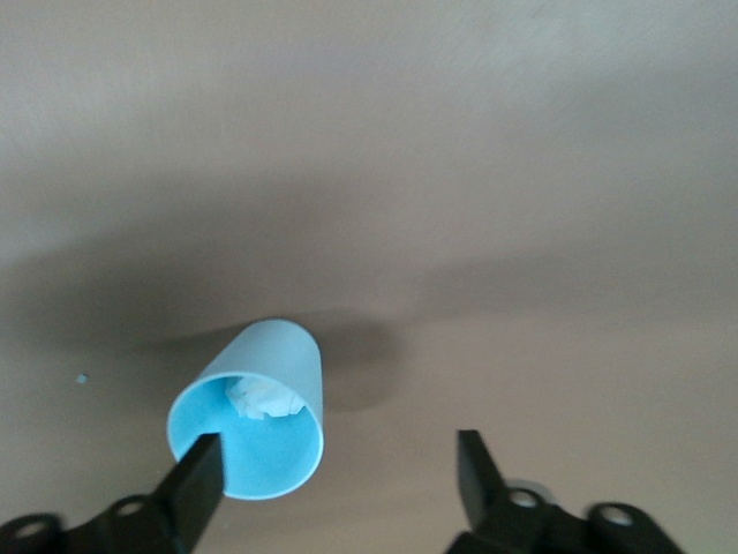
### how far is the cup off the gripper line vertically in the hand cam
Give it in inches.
In the eye-in-hand camera, the up/down gap between the gripper's aim and the cup is 1.9 inches down.

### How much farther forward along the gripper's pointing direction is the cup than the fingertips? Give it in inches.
Along the tool axis, the cup sits beyond the tool tip by 3.1 inches.

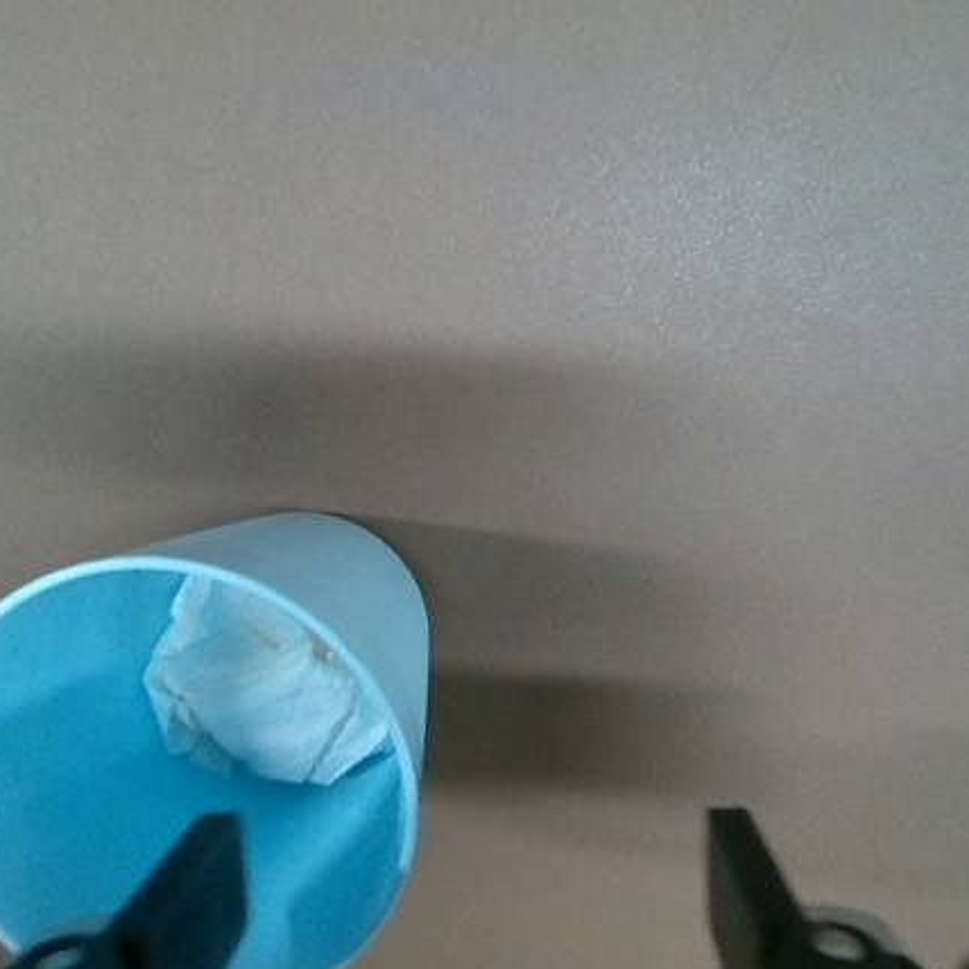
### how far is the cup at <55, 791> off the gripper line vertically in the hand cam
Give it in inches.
In the eye-in-hand camera, the up/down gap between the gripper's aim and the cup is 0.2 inches up.

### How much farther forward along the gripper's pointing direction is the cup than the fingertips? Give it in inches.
Along the tool axis, the cup sits beyond the tool tip by 0.2 inches.

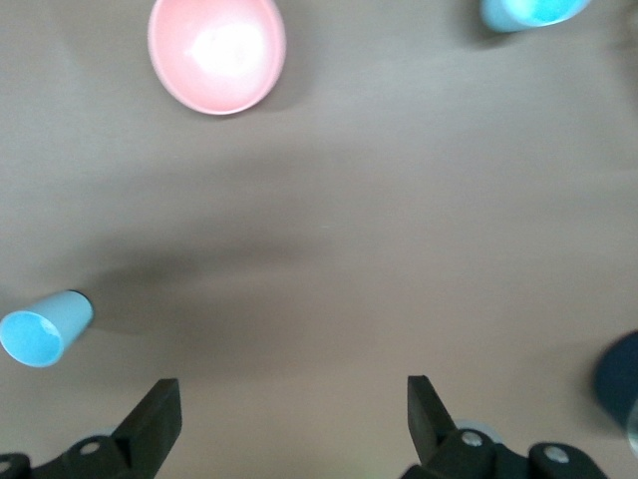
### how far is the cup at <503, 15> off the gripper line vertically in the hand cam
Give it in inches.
In the eye-in-hand camera, the up/down gap between the gripper's aim and the cup at <503, 15> is 10.0 inches up.

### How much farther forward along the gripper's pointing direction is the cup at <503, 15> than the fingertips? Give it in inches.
Along the tool axis, the cup at <503, 15> sits beyond the tool tip by 9.5 inches.

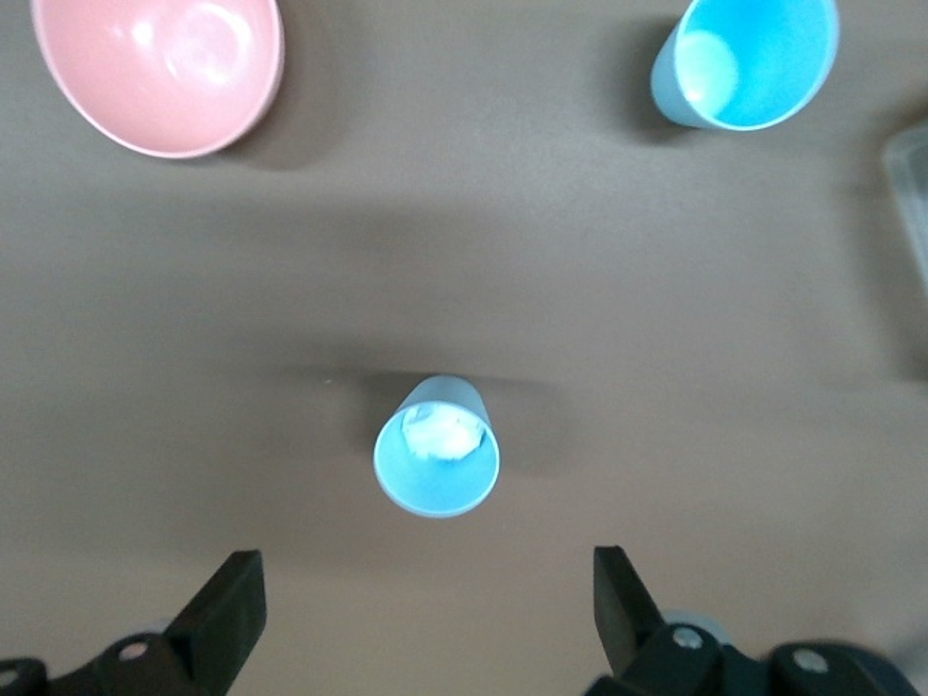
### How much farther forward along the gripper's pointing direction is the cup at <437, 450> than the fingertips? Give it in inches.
Along the tool axis, the cup at <437, 450> sits beyond the tool tip by 9.4 inches.

